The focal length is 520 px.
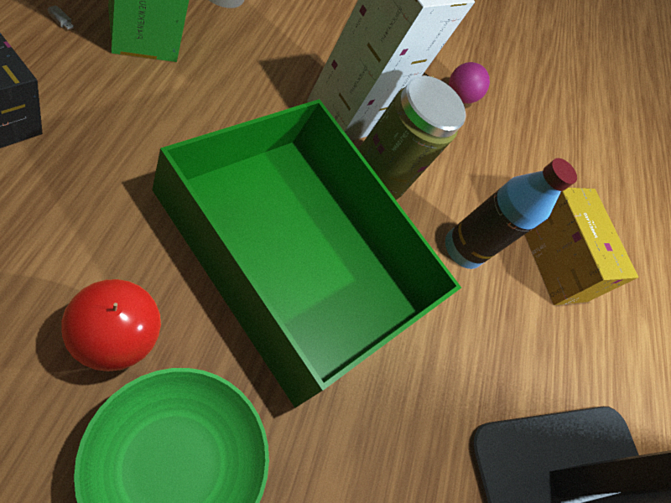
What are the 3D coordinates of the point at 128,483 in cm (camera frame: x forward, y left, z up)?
(38.5, 15.2, -17.1)

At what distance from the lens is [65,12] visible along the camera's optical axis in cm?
56.3

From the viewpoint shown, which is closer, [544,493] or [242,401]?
[242,401]

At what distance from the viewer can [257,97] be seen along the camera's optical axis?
0.617 meters

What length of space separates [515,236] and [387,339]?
0.668 feet

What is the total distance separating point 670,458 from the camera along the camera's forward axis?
0.418 meters

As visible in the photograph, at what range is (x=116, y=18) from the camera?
0.524 m

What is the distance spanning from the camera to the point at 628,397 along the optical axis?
2.072 feet

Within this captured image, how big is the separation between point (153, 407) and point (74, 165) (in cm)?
23.8

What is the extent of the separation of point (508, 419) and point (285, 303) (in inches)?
10.23

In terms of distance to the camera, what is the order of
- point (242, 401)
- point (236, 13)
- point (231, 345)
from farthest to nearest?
point (236, 13)
point (231, 345)
point (242, 401)

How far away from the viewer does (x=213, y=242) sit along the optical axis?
0.451 m

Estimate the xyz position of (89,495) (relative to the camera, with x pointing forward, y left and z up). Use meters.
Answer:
(0.356, 0.167, -0.166)

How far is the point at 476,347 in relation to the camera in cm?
57.5

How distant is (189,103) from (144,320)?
0.927ft

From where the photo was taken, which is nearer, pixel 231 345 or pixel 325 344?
pixel 231 345

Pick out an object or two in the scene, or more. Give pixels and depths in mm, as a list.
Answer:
- jar (413,132): 518 mm
- ball (470,81): 725 mm
- plug (59,17): 547 mm
- bin (301,242): 544 mm

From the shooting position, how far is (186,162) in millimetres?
493
